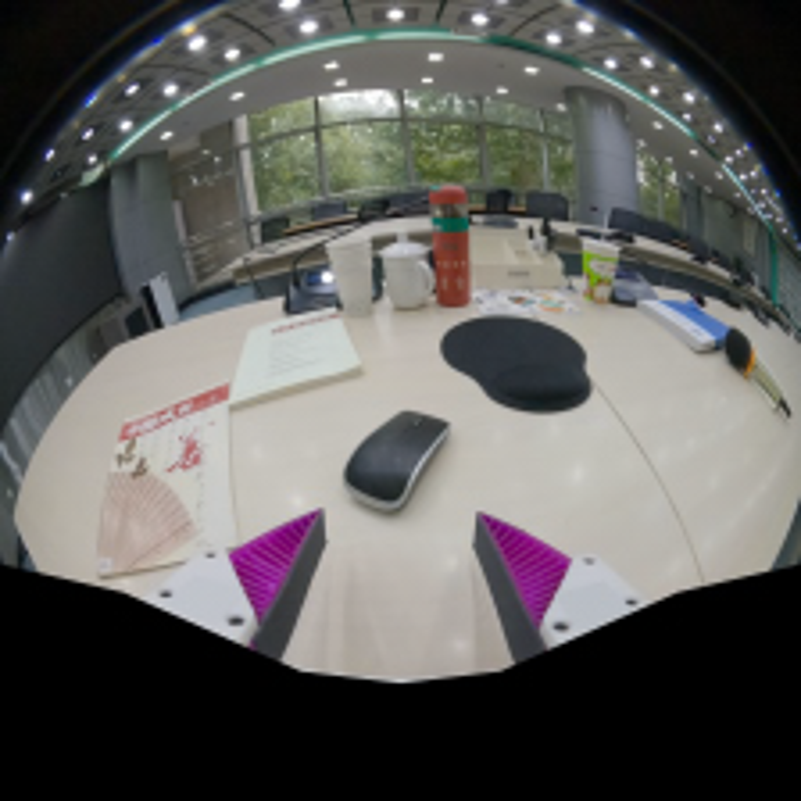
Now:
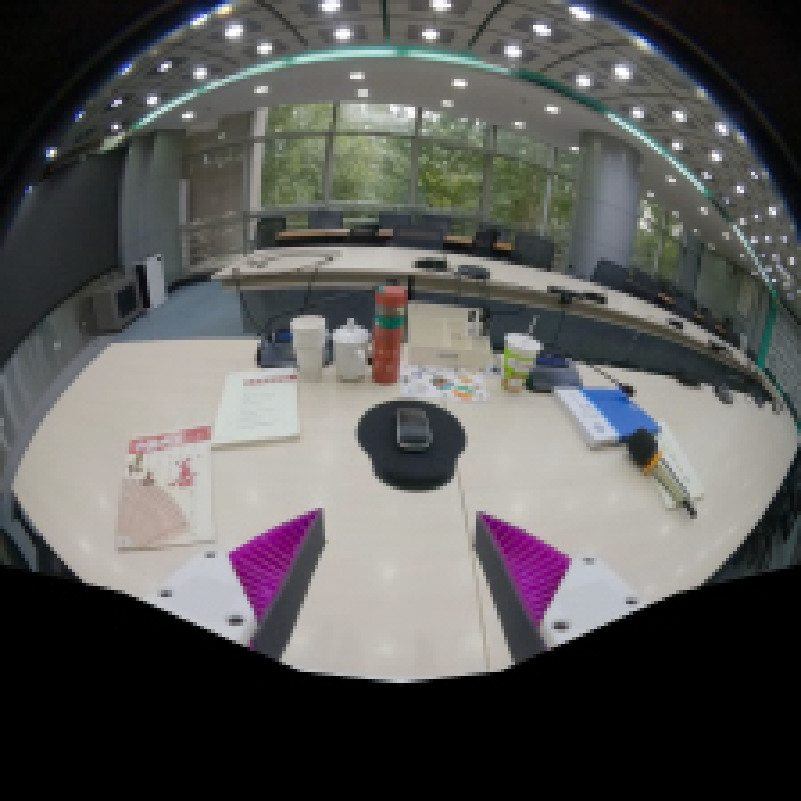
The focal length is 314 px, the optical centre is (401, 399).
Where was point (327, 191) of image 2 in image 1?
[325, 184]
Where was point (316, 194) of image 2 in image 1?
[313, 194]
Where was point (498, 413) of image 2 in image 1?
[598, 323]
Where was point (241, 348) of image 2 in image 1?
[263, 309]
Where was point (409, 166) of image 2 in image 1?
[401, 152]
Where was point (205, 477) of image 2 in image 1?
[221, 448]
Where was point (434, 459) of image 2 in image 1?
[561, 370]
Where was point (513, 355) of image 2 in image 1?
[595, 257]
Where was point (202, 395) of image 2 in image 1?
[217, 357]
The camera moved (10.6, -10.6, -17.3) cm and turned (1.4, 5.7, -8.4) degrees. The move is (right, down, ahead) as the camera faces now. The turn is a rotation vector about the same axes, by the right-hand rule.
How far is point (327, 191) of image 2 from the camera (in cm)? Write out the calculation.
Match in image 1: (325, 184)
Lens distortion: too large to triangulate
Depth ≈ 423.5 cm
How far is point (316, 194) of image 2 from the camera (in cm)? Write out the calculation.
Match in image 1: (313, 194)
Lens distortion: too large to triangulate
Depth ≈ 424.2 cm
